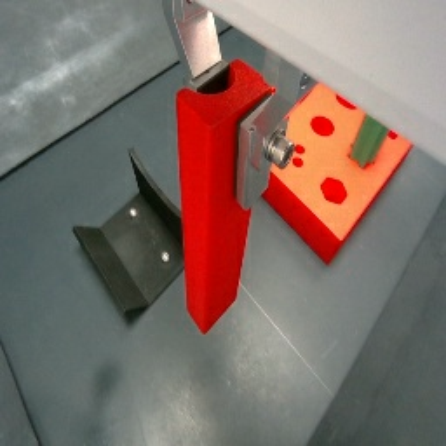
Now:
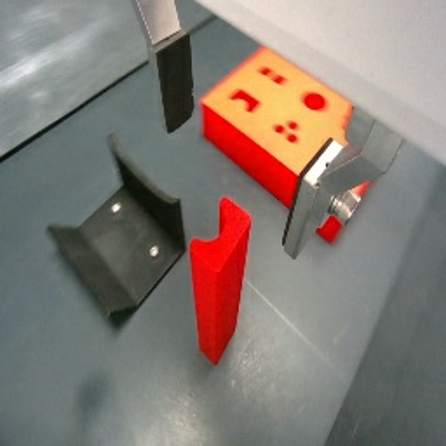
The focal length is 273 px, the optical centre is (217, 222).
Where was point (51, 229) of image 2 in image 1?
[75, 228]
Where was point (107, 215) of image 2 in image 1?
[124, 218]
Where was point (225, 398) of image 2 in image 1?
[221, 395]
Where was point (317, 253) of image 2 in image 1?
[314, 272]
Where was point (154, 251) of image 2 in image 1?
[165, 257]
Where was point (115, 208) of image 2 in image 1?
[132, 212]
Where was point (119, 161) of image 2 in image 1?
[138, 172]
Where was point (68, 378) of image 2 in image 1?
[87, 362]
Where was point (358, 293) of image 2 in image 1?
[348, 314]
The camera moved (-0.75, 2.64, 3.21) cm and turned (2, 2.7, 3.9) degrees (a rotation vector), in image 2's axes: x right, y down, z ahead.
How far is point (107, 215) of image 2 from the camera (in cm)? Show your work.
In image 1: (124, 218)
Lens distortion: small
Without the rotation = (124, 218) rotated by (-2, -2.7, -3.9) degrees = (110, 234)
Shift in y = 234 - 215 = 19 px
Pixels from centre = 234 - 222 = 12 px
Depth = (focal length · move down - pixels from centre · move ahead) / shift = (273 · 2.64 - 12 · 3.21) / 19 = (720.72 - 38.52) / 19 = 682.2 / 19 = 35.9 cm
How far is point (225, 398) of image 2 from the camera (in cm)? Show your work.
In image 1: (221, 395)
Lens distortion: small, but non-square pixels can throw off triangulation
Depth ≈ 26.4 cm
